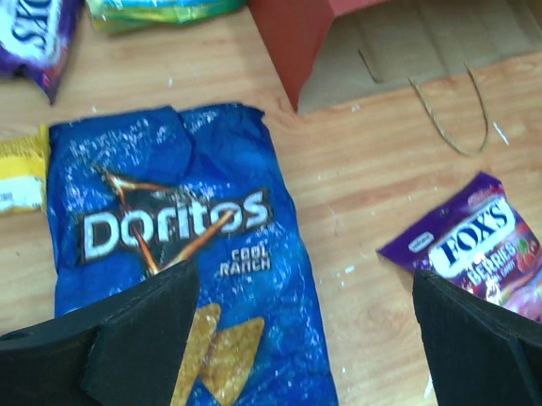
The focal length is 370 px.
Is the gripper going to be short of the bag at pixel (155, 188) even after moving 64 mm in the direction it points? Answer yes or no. Yes.
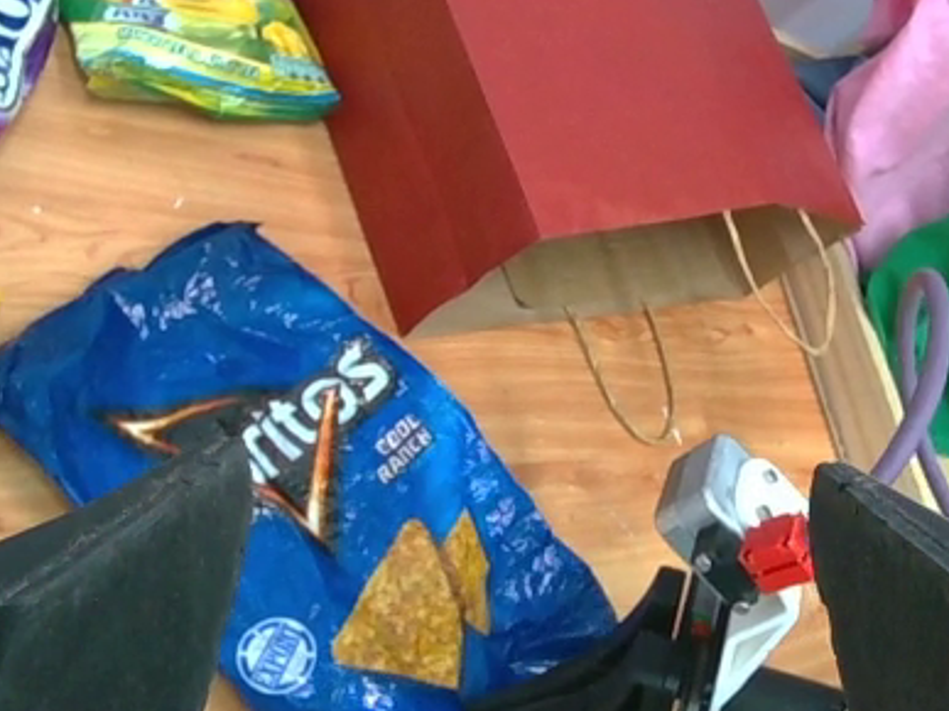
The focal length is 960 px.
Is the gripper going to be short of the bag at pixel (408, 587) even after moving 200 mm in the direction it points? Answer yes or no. No.
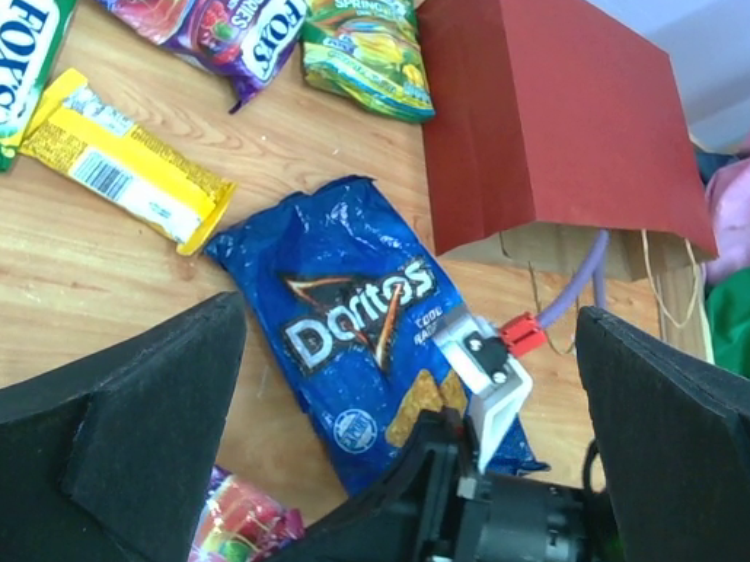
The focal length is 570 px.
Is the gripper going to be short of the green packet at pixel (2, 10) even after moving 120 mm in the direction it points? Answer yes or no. Yes.
